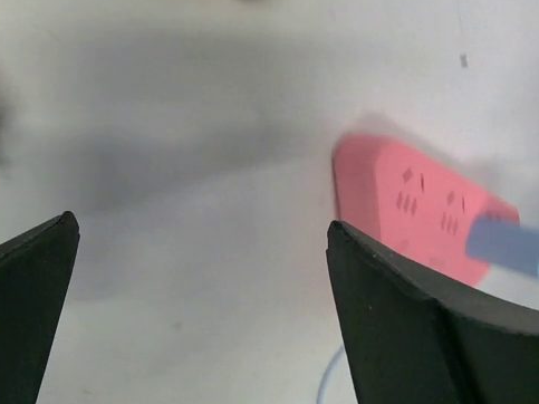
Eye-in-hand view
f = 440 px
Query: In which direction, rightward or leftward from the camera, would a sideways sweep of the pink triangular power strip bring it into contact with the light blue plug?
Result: rightward
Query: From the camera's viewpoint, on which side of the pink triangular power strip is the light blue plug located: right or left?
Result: right
